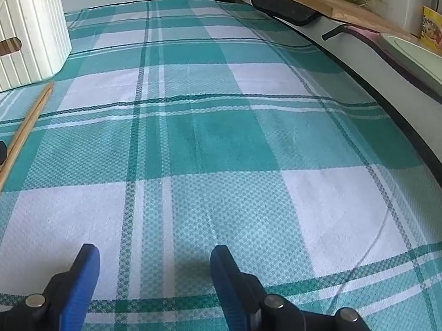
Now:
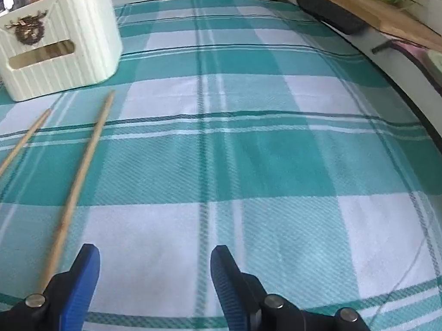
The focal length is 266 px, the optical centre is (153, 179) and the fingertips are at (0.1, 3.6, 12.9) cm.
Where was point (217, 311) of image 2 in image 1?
[141, 293]
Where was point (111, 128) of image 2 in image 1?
[48, 118]
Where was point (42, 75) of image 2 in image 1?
out of view
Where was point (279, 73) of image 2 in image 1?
[224, 62]
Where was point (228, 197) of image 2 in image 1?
[157, 175]
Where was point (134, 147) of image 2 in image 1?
[68, 134]
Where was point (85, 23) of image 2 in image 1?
[32, 20]
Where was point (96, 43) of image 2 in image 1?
[41, 40]
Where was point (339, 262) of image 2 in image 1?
[285, 238]
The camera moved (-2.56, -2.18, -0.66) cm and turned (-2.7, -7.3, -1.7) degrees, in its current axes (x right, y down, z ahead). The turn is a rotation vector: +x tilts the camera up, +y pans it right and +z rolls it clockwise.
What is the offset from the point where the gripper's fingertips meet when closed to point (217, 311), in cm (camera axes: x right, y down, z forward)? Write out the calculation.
Same point in image 1: (141, 293)
Lens distortion: too large to triangulate
Depth ≈ 12.4 cm
Right of the camera ≈ 3.3 cm
Down from the camera ≈ 6.9 cm
Offset = (right, down, depth) - fingertips = (3.3, 6.9, 12.4) - (0.1, 3.6, 12.9) = (3.2, 3.3, -0.5) cm
Would the fingertips close on that exact spot? no
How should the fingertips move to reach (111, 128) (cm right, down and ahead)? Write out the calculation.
Same point in image 1: (48, 118)
Lens distortion: too large to triangulate
Depth ≈ 23.9 cm
Right of the camera ≈ -3.9 cm
Down from the camera ≈ -4.7 cm
Offset = (right, down, depth) - fingertips = (-3.9, -4.7, 23.9) - (0.1, 3.6, 12.9) = (-4.0, -8.3, 11.0) cm
Would the fingertips close on that exact spot? no
